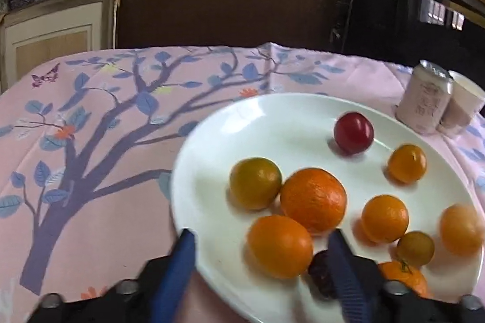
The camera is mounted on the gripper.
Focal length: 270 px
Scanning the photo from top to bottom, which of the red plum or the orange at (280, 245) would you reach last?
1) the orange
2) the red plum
1
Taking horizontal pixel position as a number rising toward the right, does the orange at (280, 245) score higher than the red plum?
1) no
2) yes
1
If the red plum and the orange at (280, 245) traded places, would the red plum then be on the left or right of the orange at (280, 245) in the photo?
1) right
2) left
2
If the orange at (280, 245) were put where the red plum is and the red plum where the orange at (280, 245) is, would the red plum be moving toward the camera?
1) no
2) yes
2
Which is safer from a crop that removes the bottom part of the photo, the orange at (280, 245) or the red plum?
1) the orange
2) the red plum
2
